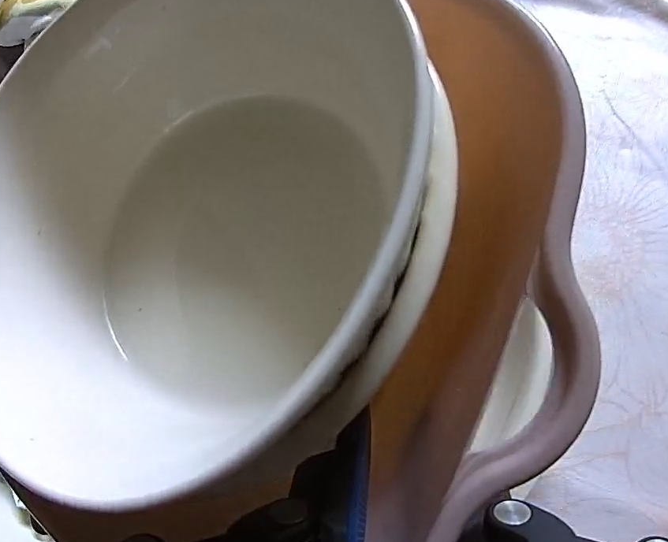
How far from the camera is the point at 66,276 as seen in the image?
0.118 meters

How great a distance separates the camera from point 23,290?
0.106 metres

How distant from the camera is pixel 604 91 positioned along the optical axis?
0.204 m

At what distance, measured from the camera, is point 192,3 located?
102 millimetres

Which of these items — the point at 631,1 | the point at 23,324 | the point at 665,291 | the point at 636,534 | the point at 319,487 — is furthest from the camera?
the point at 631,1

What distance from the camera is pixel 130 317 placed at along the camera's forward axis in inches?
4.72

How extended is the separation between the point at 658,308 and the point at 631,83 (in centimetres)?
12.0

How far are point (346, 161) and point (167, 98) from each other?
0.057 meters

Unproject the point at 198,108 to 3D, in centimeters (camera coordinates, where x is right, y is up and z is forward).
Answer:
(-3.8, 4.5, 12.6)

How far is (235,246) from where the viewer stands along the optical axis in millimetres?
114

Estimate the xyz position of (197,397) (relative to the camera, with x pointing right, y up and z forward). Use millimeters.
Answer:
(-31, -28, 104)

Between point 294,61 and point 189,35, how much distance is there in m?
0.030

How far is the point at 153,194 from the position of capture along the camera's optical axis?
0.128 metres

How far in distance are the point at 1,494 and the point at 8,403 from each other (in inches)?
43.46

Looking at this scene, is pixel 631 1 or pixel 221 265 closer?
pixel 221 265

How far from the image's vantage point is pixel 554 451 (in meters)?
0.065

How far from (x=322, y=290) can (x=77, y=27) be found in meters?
0.092

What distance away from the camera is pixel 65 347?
0.358ft

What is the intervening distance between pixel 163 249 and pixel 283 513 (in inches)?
2.97

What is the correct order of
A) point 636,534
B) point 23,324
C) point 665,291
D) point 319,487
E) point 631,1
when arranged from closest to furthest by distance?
point 319,487 < point 23,324 < point 636,534 < point 665,291 < point 631,1

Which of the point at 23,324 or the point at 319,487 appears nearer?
the point at 319,487

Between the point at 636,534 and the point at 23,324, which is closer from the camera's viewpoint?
the point at 23,324

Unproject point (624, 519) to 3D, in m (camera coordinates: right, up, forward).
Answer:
(0.108, -0.094, 0.141)
